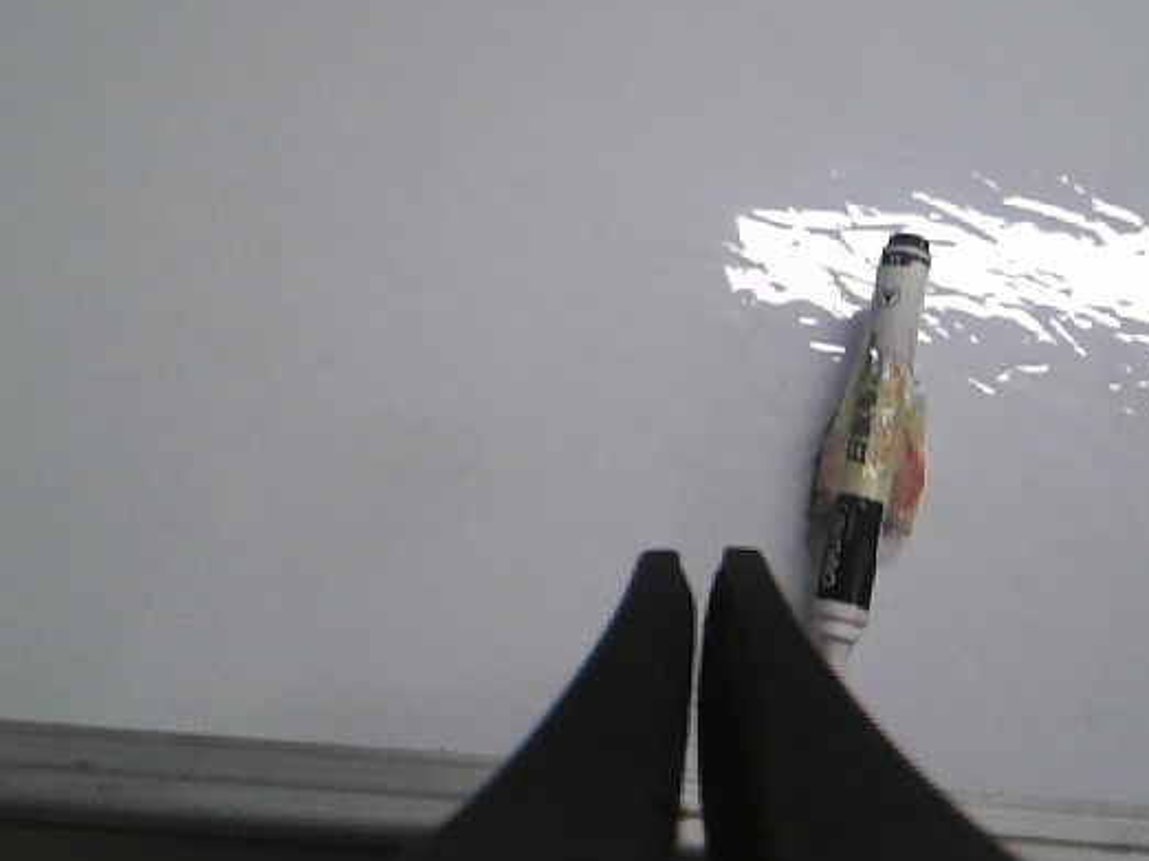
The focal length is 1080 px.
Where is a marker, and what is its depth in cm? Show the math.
Position in the image: (868, 485)
Edge pixels: (824, 442), (922, 466)
Size in the image = sqrt((922 - 824)**2 + (466 - 442)**2) = 101 px
Real size ~ 2.8 cm
Depth = focal length * real size / size in the image = 1080 * 2.8 / 101 = 29.9 cm
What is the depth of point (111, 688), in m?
0.279
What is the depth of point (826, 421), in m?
0.322
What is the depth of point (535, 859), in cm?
6.3
